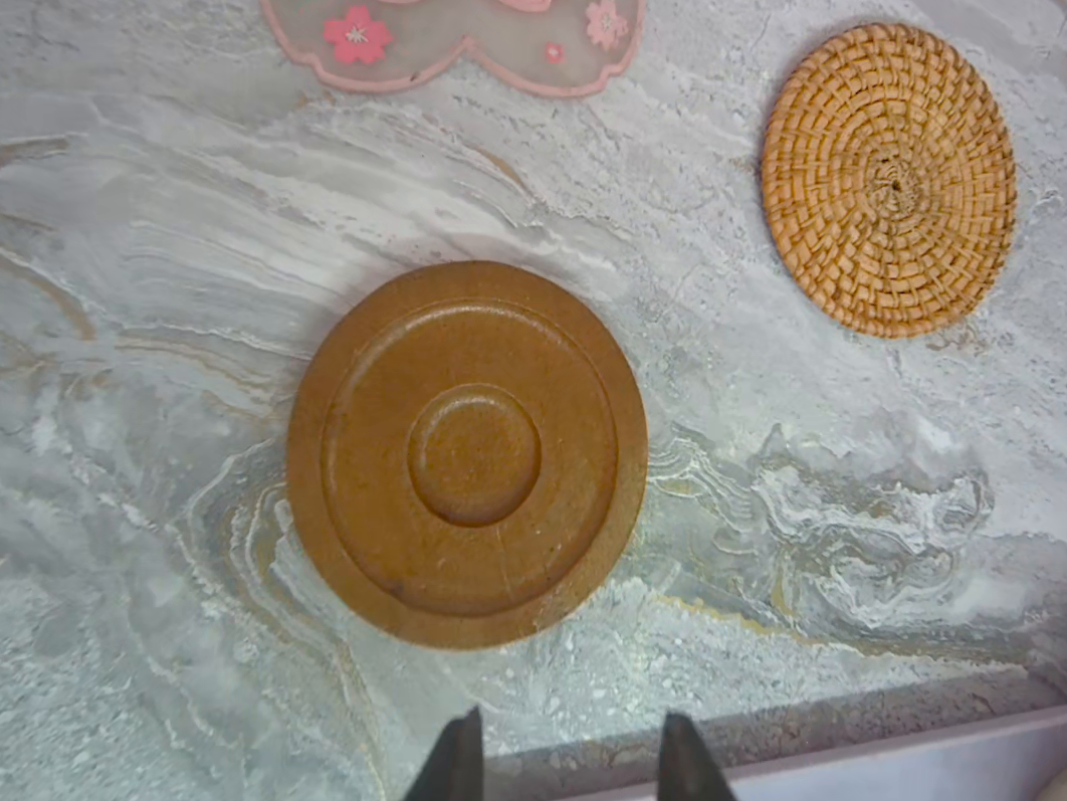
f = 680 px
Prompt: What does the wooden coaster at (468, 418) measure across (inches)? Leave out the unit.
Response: 4

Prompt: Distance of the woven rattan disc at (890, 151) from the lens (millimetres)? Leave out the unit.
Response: 249

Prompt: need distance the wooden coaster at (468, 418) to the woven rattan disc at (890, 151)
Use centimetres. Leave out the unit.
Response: 18

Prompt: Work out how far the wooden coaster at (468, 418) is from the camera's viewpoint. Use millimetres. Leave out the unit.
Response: 209

